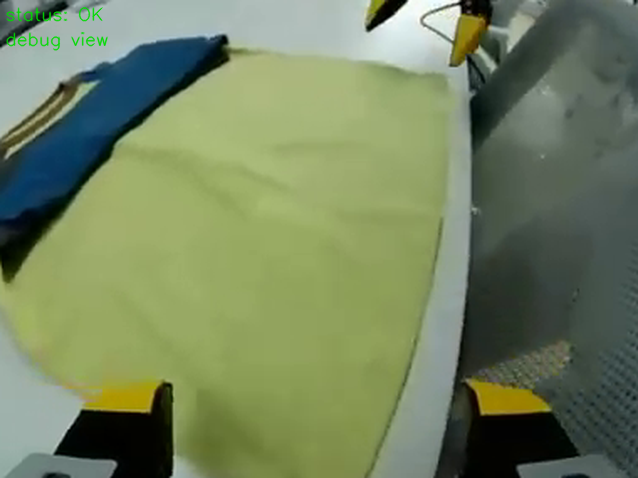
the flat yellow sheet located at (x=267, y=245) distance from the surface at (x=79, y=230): 12.6 centimeters.
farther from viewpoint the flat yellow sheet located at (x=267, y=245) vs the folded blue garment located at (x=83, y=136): The folded blue garment.
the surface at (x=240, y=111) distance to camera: 27.2 centimeters.
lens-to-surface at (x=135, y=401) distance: 8.6 centimeters.
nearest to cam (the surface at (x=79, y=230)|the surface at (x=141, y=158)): The surface at (x=79, y=230).
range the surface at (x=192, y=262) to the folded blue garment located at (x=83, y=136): 18.2 centimeters.
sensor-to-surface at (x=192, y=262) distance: 17.9 centimeters.
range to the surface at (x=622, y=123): 14.6 centimeters.
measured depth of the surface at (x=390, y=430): 13.1 centimeters.
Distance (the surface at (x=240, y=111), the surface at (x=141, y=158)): 8.9 centimeters.
